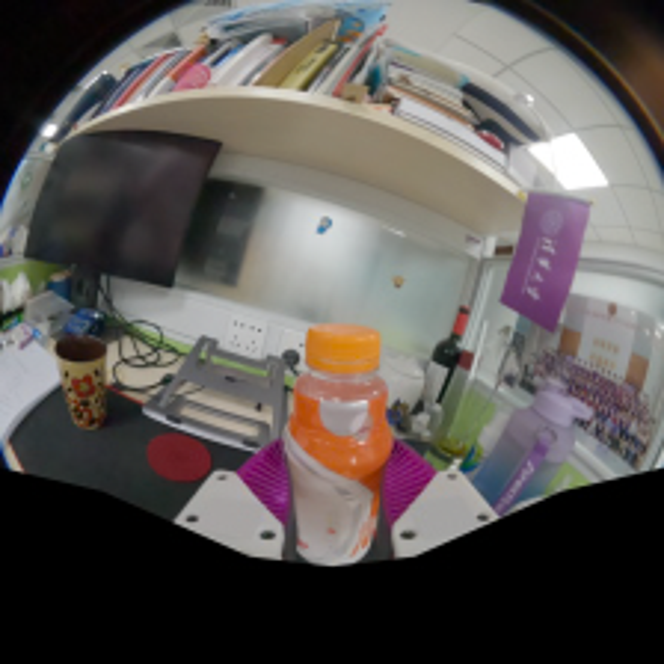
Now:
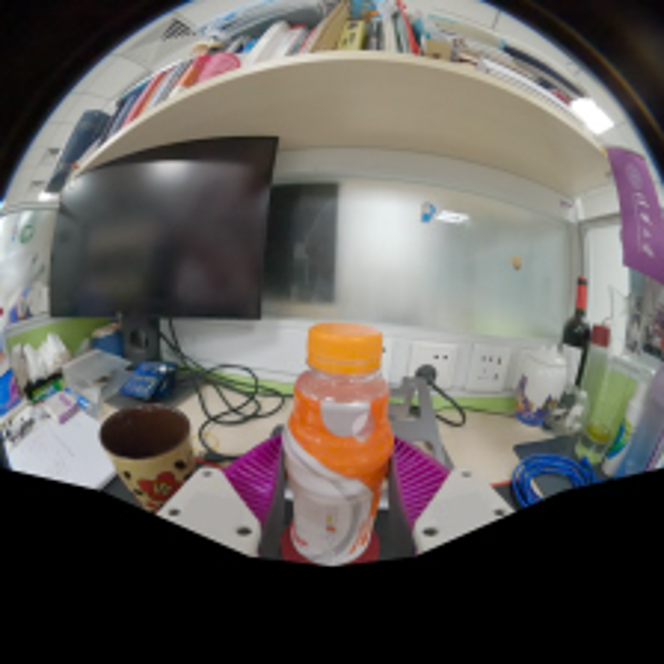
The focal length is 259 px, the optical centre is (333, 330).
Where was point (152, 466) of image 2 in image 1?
[82, 369]
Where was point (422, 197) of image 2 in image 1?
[328, 212]
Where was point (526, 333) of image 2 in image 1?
[397, 344]
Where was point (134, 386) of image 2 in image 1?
[74, 326]
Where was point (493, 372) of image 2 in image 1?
hidden
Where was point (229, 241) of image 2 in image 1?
[163, 221]
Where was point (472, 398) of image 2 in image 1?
hidden
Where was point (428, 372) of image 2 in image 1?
[292, 355]
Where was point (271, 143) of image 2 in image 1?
[214, 147]
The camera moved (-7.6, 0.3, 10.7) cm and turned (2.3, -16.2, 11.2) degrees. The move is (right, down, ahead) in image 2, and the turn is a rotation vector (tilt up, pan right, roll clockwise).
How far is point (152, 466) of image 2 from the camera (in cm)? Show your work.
Match in image 1: (82, 369)
Lens distortion: too large to triangulate
Estimated depth: about 12.3 cm
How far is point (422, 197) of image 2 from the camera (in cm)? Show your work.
Match in image 1: (328, 212)
Lens distortion: too large to triangulate
Estimated depth: about 39.4 cm
